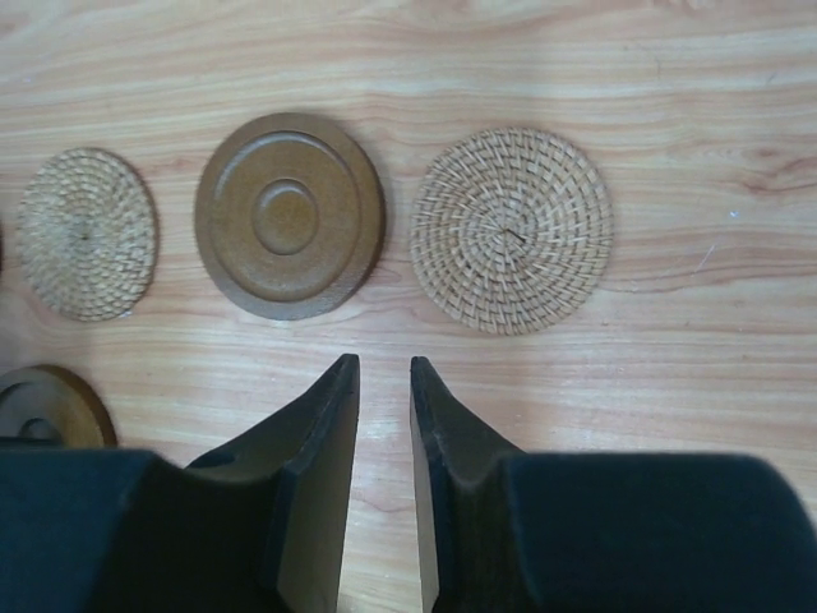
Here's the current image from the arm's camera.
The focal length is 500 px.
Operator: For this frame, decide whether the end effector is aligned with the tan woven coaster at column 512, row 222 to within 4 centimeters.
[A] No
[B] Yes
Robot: [A] No
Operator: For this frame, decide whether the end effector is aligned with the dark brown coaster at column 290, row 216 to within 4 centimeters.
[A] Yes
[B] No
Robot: [B] No
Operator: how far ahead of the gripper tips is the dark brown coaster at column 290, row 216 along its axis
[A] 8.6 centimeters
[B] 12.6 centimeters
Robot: [B] 12.6 centimeters
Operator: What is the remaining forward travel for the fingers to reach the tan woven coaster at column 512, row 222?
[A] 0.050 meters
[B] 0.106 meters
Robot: [B] 0.106 meters
